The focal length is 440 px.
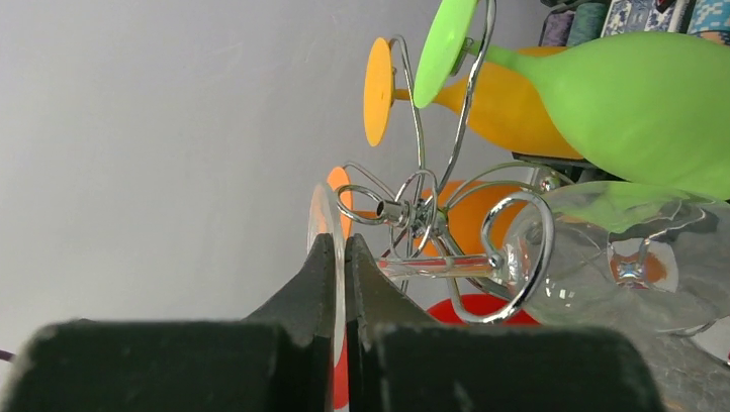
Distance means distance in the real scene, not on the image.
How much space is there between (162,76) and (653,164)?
54.8 centimetres

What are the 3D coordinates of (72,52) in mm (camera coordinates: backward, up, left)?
(-520, 192, 365)

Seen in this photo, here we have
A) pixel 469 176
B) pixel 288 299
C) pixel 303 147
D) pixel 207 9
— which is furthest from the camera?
pixel 469 176

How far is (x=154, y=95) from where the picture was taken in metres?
0.558

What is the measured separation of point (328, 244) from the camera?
0.424 ft

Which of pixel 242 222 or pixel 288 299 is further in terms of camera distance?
pixel 242 222

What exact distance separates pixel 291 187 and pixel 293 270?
13.0 cm

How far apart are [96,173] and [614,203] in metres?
0.598

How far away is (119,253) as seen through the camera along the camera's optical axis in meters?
0.597

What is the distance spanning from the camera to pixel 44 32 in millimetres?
507

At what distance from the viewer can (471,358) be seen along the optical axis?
3.4cm

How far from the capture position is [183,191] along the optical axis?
599 mm

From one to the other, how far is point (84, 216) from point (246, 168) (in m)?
0.225

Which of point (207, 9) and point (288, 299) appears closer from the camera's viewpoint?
point (288, 299)

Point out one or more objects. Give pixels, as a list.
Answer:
- clear wine glass (648,253)
- curled hook (520,253)

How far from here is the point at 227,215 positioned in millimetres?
624

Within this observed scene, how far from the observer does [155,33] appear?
540mm

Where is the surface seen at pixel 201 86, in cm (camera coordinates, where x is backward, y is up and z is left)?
(-57.1, 16.1, 21.9)
